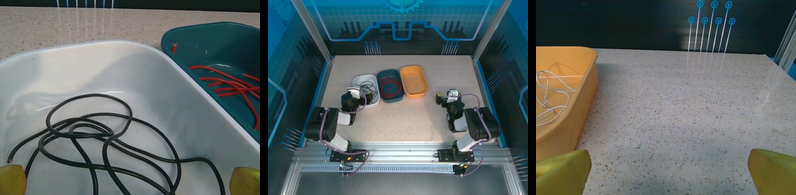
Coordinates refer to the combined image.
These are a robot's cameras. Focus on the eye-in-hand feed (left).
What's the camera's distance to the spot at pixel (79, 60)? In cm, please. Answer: Around 20.1 cm.
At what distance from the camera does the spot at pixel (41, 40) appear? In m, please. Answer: 0.312 m or so.
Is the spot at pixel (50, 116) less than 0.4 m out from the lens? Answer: yes
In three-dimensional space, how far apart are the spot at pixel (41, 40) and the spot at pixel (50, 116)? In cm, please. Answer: Around 16.5 cm.
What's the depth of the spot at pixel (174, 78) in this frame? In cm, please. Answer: Close to 18.9 cm.
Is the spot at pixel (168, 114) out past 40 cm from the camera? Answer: no
